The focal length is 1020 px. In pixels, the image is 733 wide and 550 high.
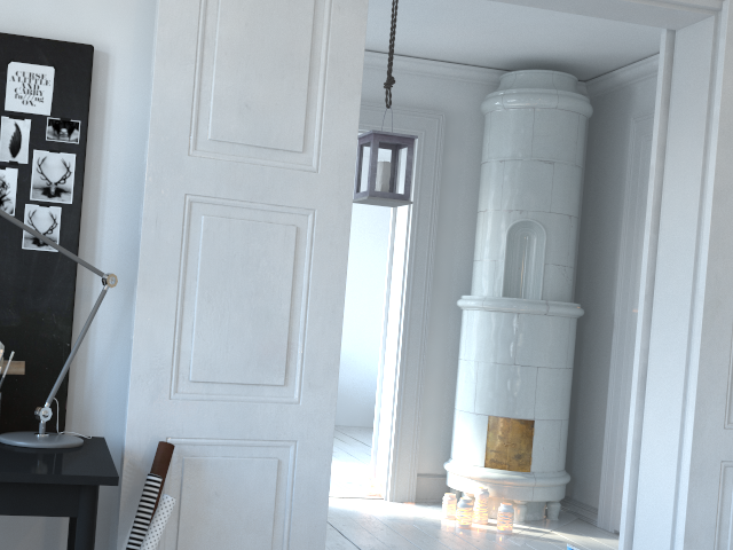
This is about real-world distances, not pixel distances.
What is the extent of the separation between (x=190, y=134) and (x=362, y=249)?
768 centimetres

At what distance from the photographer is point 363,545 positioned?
5123 mm

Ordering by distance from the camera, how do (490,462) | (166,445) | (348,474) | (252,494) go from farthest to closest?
(348,474) → (490,462) → (252,494) → (166,445)

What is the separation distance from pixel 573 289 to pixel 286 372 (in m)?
4.13

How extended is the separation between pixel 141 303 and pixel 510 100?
3.86 metres

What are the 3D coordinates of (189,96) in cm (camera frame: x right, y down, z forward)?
(-52, -52, 297)

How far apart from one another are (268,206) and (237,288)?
27 cm

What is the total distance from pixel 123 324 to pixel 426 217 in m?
3.70

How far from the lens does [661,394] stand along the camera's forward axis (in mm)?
3763

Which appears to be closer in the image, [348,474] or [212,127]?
[212,127]

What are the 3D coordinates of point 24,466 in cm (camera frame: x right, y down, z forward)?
(-80, 45, 231)

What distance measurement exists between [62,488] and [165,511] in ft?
1.46

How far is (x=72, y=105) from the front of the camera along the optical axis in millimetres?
2967

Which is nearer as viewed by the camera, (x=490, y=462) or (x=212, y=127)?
(x=212, y=127)

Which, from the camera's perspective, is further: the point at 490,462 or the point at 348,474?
the point at 348,474

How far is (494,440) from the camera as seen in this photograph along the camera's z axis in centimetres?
613

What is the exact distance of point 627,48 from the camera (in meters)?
6.01

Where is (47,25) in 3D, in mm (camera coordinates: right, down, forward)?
(-951, -743, 3002)

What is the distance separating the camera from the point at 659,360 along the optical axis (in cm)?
380

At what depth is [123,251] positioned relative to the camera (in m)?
3.06

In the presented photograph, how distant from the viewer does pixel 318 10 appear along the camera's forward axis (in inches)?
124

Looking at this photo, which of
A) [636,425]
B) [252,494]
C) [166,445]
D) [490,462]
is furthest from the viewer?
[490,462]

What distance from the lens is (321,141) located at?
3.16 m
